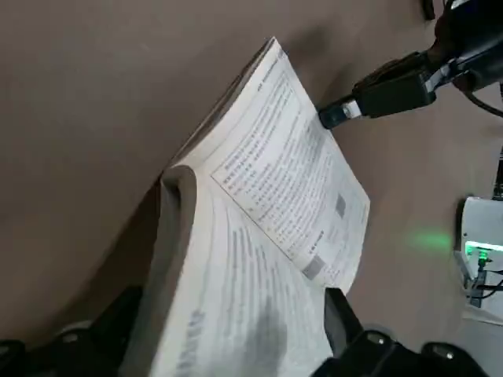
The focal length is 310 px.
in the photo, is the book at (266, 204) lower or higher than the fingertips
higher
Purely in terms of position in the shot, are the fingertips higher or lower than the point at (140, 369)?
higher
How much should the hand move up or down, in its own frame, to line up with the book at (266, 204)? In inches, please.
up: 1.2 in
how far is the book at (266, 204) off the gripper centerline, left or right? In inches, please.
right: 0.7 in
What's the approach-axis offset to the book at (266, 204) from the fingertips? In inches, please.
3.4 in
